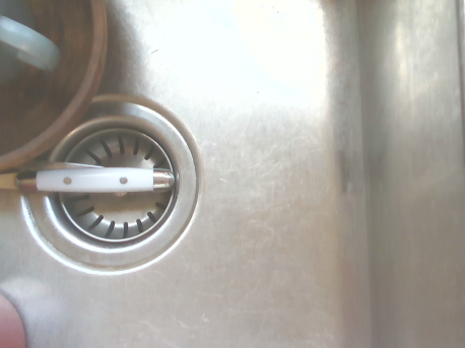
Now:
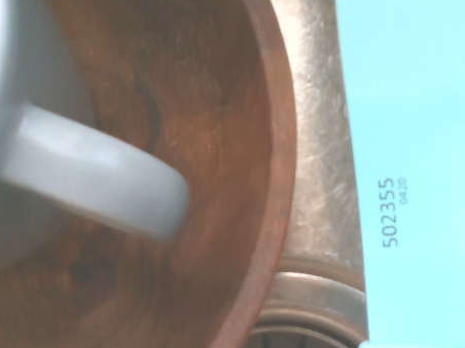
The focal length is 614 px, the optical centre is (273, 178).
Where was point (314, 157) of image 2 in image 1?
[139, 41]
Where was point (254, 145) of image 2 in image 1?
[95, 28]
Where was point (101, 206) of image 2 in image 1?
[25, 38]
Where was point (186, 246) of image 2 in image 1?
[73, 72]
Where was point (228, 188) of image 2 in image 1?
[89, 47]
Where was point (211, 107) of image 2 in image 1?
[84, 13]
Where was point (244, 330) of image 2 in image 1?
[84, 94]
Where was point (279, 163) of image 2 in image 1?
[100, 34]
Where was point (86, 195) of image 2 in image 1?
[20, 34]
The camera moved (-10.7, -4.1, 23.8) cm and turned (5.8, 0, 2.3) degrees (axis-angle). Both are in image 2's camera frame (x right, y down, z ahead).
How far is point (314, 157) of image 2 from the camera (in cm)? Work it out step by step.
Same point in image 1: (139, 41)
Lens distortion: small
Without the rotation = (139, 41) rotated by (-5.8, 0, -2.3) degrees = (137, 110)
Disparity in x = 137 - 314 = -177 px
Pixels from centre = 137 - 273 = -136 px
Depth = (focal length × move right - pixels from centre × move ahead) / disparity = (614 × (-10.7) - (-136) × 23.8) / (-177) = (-6569.8 - (-3236.8)) / (-177) = -3333 / (-177) = 18.8 cm
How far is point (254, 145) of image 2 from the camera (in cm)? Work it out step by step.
Same point in image 1: (95, 28)
Lens distortion: small
Without the rotation = (95, 28) rotated by (-5.8, 0, -2.3) degrees = (94, 100)
Disparity in x = 94 - 254 = -160 px
Pixels from centre = 94 - 273 = -179 px
Depth = (focal length × move right - pixels from centre × move ahead) / disparity = (614 × (-10.7) - (-179) × 23.8) / (-160) = (-6569.8 - (-4260.2)) / (-160) = -2309.6 / (-160) = 14.4 cm
